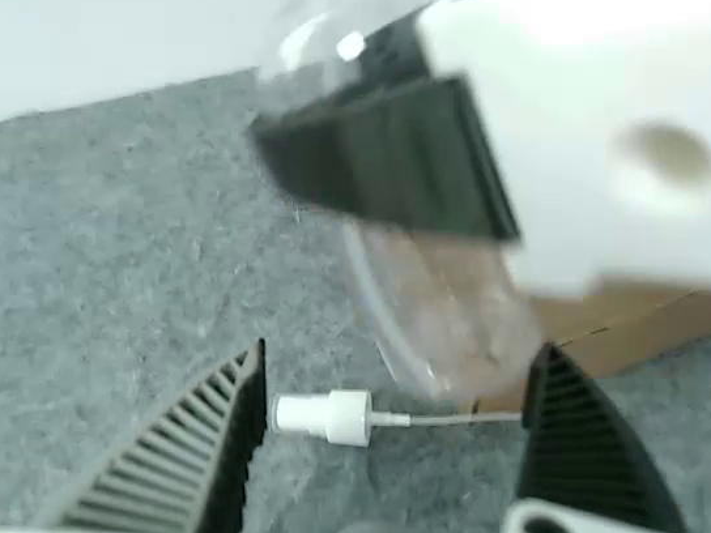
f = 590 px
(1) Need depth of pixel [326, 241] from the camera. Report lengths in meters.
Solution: That's 0.298 m.
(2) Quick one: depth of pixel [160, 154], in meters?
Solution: Roughly 0.343 m.
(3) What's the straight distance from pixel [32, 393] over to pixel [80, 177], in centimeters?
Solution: Estimated: 13.5 cm.
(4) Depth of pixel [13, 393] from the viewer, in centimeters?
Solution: 25.9 cm.
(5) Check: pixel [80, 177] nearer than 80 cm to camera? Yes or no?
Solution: yes
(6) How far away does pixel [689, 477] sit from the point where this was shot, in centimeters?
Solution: About 22.6 cm.
